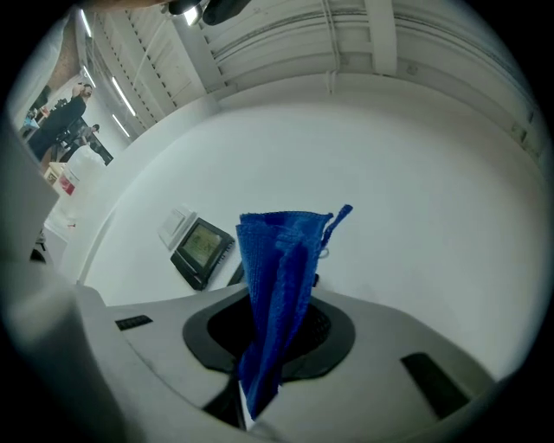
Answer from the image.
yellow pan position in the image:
not found
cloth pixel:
(278, 285)
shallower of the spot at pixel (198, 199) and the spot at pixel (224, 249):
the spot at pixel (224, 249)
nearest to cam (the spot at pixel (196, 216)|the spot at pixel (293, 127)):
the spot at pixel (196, 216)
